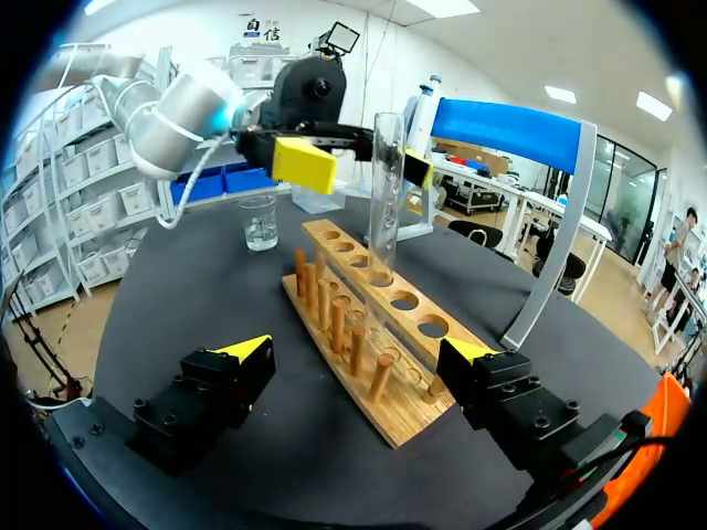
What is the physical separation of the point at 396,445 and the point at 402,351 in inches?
3.65

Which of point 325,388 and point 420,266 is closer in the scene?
point 325,388

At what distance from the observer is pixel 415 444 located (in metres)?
0.137

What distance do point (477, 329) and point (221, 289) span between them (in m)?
0.343

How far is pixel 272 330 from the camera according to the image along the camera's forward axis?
0.237 meters

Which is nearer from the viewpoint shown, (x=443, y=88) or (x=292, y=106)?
(x=292, y=106)

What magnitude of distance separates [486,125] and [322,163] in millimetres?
251

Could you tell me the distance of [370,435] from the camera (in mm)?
146

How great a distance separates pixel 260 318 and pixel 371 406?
16.3cm

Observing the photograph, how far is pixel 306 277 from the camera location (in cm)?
22.3

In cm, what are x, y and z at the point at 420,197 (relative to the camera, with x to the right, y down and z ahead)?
(61.8, -60.6, 221.5)

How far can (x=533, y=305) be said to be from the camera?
199 mm

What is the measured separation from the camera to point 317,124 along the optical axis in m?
0.183

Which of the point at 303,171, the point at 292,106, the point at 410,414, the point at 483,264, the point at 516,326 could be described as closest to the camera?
the point at 303,171

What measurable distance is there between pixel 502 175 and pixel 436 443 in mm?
1933

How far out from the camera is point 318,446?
134mm

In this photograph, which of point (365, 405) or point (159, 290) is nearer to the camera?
point (365, 405)

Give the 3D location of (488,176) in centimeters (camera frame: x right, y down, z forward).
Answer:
(110.0, -68.9, 165.9)

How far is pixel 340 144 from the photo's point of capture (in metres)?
0.199

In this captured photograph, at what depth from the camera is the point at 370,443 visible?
0.139 m

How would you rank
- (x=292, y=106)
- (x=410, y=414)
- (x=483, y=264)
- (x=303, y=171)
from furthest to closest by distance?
(x=483, y=264)
(x=292, y=106)
(x=410, y=414)
(x=303, y=171)

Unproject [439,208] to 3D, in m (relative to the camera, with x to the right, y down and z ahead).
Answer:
(1.098, -0.677, 2.991)

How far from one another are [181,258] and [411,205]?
7.064ft
